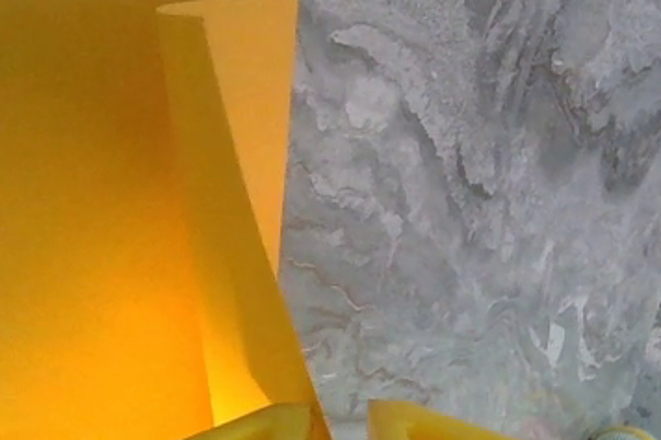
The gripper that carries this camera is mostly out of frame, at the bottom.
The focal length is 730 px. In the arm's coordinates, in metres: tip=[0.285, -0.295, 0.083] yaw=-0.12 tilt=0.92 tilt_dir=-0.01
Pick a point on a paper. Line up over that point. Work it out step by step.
Paper: at (2, 257)
Where the gripper would land: (60, 289)
Offset right in the picture ≈ -0.008 m
Offset up in the picture ≈ 0.009 m
Picture right, in the arm's axes = (cos(yaw), sin(yaw)) = (cos(-0.12), sin(-0.12)) = (0.993, -0.120)
Picture up, in the arm's axes = (-sin(yaw), cos(yaw)) = (0.120, 0.993)
Move = offset right × picture right + offset up × picture up = -0.008 × (0.993, -0.120) + 0.009 × (0.120, 0.993) = (-0.007, 0.010) m
Target = tip + move = (0.285, -0.295) + (-0.007, 0.010) = (0.278, -0.285) m
Length of the move = √((-0.007)² + 0.010²) = 0.012 m
Already lined up (within 0.02 m)? 0.012 < 0.02, so yes
